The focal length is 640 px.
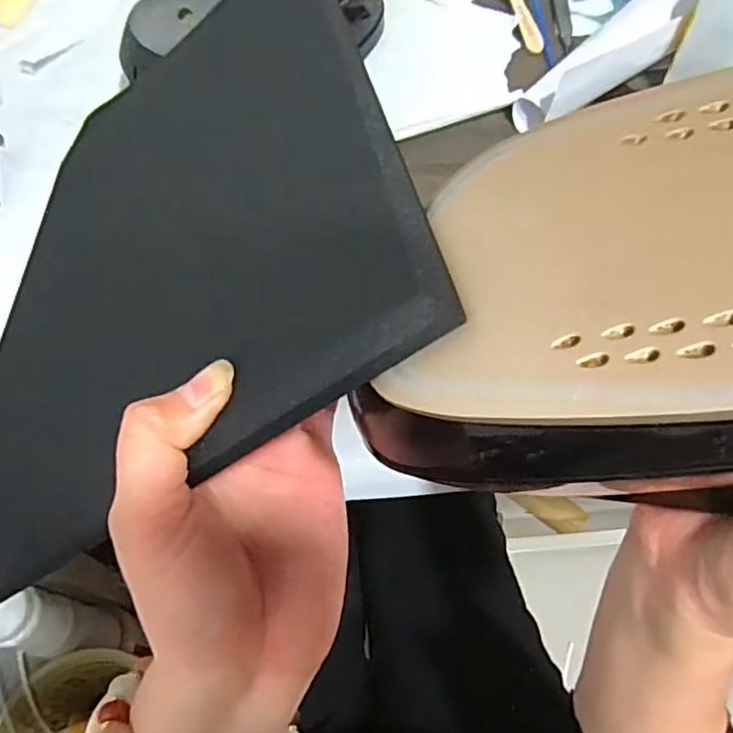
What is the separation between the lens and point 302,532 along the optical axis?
0.228 metres

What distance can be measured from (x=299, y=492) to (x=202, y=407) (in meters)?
0.060

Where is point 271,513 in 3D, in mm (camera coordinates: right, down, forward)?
(-34, 55, 229)

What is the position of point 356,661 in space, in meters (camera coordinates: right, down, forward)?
(-0.010, 0.284, 0.587)

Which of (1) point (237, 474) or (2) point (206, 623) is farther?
(1) point (237, 474)

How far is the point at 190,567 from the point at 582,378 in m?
0.122

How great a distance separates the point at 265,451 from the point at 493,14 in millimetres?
690

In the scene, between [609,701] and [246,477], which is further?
[609,701]

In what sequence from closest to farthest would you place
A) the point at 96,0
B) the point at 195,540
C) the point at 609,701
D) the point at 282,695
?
the point at 195,540, the point at 282,695, the point at 609,701, the point at 96,0

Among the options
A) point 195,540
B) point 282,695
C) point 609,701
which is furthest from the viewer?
point 609,701

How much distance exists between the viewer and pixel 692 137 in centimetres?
16.8

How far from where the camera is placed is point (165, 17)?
25.39 inches

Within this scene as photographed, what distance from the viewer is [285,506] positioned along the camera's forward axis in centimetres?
23.2

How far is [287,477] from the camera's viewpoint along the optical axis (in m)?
0.238

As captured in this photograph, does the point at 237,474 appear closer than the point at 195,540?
No

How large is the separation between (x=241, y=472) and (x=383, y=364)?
8.4 centimetres

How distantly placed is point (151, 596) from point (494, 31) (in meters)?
0.737

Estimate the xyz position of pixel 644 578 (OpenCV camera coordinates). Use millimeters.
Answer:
(110, 85, 245)

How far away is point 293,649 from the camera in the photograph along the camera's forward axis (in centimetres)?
20.9

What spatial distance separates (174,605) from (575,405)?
13.0cm

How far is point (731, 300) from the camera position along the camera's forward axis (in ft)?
0.438

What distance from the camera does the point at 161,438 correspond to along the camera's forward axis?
0.188 meters

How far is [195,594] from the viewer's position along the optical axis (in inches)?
7.32
